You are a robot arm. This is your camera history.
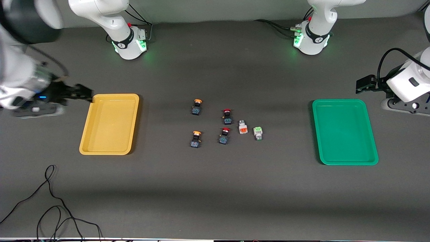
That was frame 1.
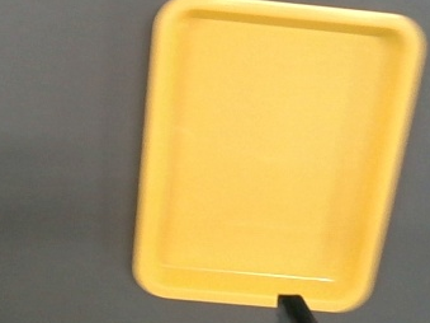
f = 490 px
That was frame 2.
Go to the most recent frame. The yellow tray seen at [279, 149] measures 27.2 centimeters across.
